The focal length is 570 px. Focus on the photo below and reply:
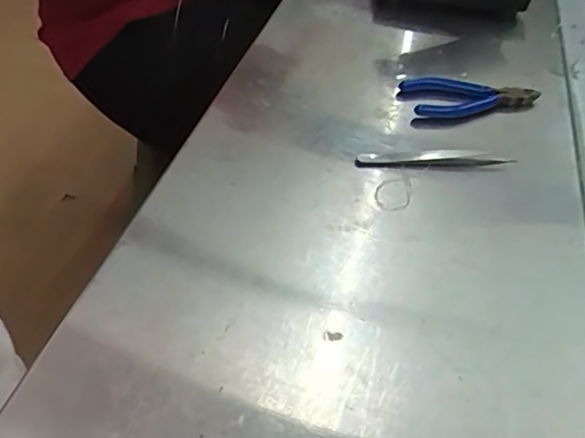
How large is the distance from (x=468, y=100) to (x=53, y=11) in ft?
1.941

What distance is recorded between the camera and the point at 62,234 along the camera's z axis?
1426mm

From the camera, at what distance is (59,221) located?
1424 millimetres

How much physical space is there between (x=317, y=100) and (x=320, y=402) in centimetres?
27.0

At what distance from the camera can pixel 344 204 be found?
394mm

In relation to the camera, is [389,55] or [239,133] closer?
[239,133]

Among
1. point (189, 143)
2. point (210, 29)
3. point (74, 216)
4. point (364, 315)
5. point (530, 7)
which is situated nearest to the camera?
point (364, 315)

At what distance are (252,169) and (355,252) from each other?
0.106 m

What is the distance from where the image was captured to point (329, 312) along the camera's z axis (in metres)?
0.330

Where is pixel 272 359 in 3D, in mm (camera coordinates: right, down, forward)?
(-11, 76, 308)

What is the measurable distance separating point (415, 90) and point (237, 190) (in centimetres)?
19.5

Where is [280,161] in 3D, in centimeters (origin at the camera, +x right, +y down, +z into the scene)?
(-0.9, -4.3, 42.2)

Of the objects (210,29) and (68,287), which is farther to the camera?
(68,287)

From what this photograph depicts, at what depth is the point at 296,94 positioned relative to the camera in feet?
1.576

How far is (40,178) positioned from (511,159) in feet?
4.260

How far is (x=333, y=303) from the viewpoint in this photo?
1.105 feet

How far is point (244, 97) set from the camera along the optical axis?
47.9 cm

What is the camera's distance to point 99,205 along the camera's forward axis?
1388 mm

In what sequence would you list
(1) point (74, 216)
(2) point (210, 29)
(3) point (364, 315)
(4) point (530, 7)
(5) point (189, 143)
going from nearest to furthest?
(3) point (364, 315), (5) point (189, 143), (4) point (530, 7), (2) point (210, 29), (1) point (74, 216)

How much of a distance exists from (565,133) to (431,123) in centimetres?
11.2

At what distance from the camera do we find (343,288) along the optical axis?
1.139 ft

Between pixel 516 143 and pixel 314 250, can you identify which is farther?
pixel 516 143

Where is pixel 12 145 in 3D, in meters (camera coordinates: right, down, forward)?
(-0.736, -0.195, 1.494)
